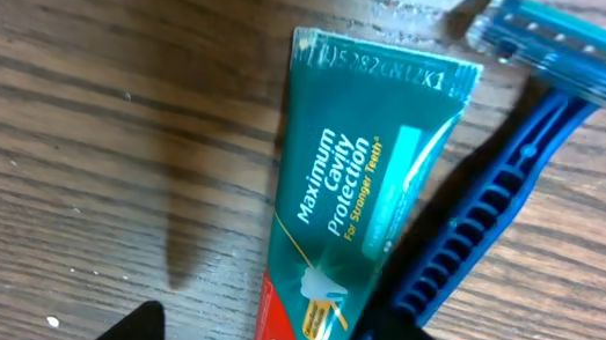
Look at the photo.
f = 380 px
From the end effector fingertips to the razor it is 8.5 centimetres.
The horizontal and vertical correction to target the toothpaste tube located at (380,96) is 2.1 centimetres to the right and 5.6 centimetres up.
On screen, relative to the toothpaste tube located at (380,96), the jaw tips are lower.
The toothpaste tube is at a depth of 7.1 centimetres.
